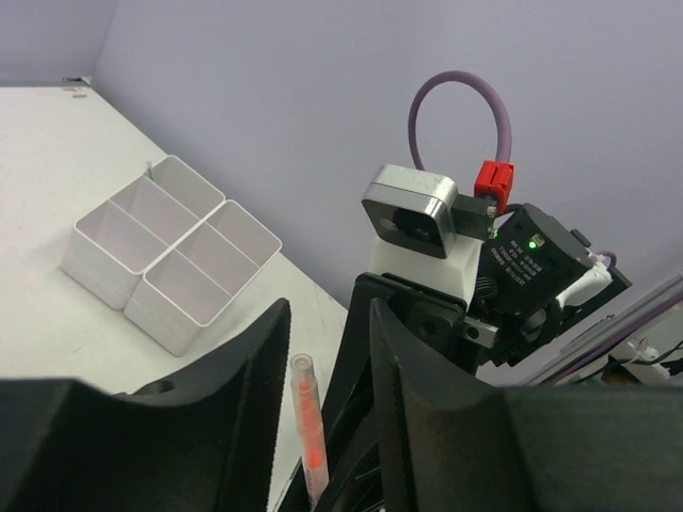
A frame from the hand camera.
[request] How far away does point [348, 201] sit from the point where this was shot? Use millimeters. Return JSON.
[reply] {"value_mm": 764}
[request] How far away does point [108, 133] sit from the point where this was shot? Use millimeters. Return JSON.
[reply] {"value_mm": 719}
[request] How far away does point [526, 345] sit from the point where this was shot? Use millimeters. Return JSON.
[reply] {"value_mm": 314}
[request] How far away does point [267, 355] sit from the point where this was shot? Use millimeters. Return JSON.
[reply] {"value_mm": 100}
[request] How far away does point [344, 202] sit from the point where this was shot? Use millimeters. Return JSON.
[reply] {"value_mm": 768}
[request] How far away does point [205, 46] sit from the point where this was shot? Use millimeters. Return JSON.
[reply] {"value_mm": 738}
